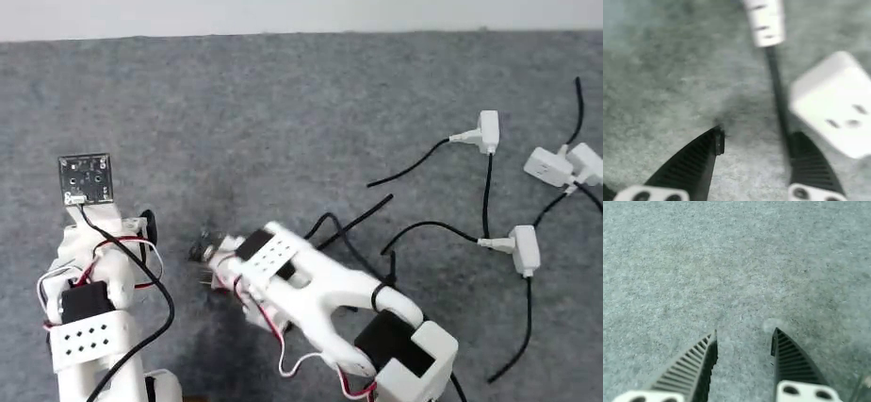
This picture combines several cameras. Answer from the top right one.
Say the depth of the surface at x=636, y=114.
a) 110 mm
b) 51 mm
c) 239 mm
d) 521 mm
a
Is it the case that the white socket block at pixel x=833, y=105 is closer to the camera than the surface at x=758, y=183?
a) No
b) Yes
b
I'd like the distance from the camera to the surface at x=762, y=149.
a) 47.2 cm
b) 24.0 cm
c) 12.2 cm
c
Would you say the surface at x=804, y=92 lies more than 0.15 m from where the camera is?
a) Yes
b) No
b
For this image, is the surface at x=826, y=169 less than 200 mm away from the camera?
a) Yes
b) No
a
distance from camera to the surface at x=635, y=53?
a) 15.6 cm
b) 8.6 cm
b
